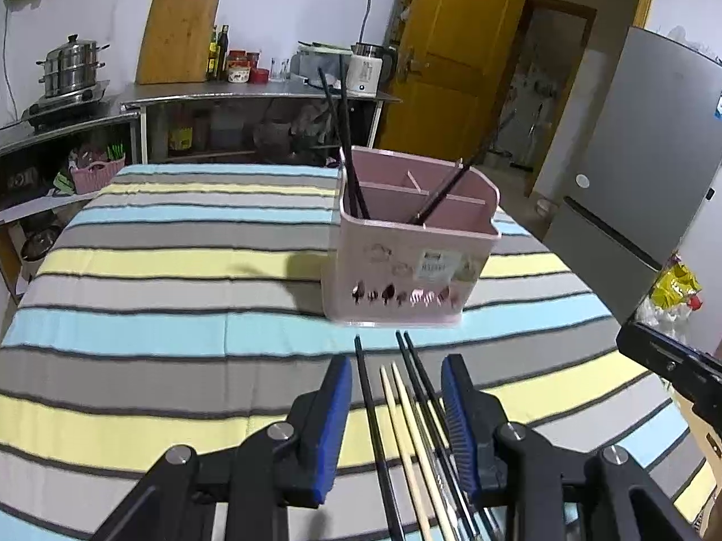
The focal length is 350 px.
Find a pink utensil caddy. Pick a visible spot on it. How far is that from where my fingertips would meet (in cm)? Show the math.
Where the fingertips would meet: pixel (393, 365), depth ≈ 13.1 cm
Pink utensil caddy: pixel (408, 259), depth ≈ 29.6 cm
Ahead = object depth - fingertip depth = 29.6 - 13.1 = 16.5 cm
Right of the fingertips ≈ 1.2 cm
Down from the fingertips ≈ -4.8 cm
Distance = √(ahead² + right² + down²) = √(16.5² + 1.2² + (-4.8)²) = 17.2 cm
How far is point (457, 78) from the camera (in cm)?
169.2
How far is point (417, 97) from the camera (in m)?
1.631
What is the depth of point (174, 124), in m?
1.176
